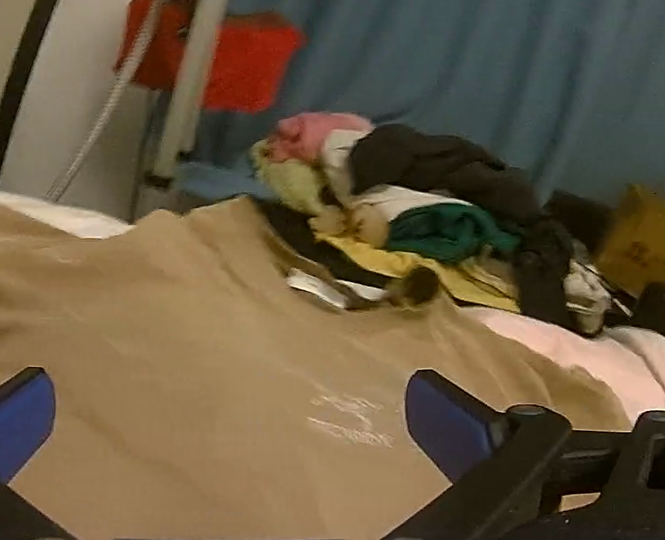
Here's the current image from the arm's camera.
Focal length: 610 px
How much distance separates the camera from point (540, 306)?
About 124.3 centimeters.

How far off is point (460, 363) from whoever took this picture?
About 51.8 centimeters.

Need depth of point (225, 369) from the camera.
About 41.8 centimeters.

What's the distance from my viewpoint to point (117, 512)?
About 28.4 centimeters.

